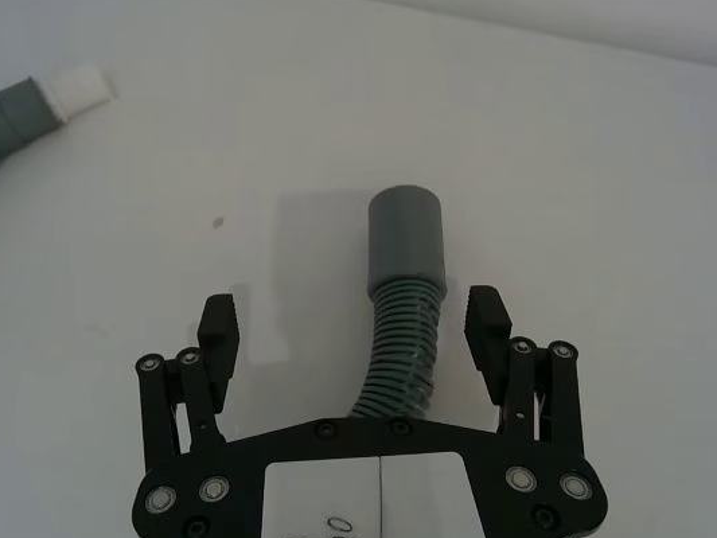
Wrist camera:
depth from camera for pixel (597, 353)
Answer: 17.6 cm.
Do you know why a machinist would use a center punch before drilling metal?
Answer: It makes a small dent that keeps the drill bit from wandering as it starts.
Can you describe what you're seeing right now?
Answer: My open black gripper is over a pale surface with a ribbed green hose ending in a grey cuff between its fingers, and part of another grey-green object with a white end is at the upper left.
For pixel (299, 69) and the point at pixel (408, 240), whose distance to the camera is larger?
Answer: Pixel (299, 69).
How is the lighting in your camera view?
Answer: Rather dim, with soft shadows.
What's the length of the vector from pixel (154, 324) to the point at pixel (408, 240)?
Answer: 9.7 cm.
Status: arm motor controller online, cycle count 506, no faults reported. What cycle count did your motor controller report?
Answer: 506 cycles
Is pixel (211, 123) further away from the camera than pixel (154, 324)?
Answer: Yes.
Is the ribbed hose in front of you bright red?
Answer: No, it's dark green.
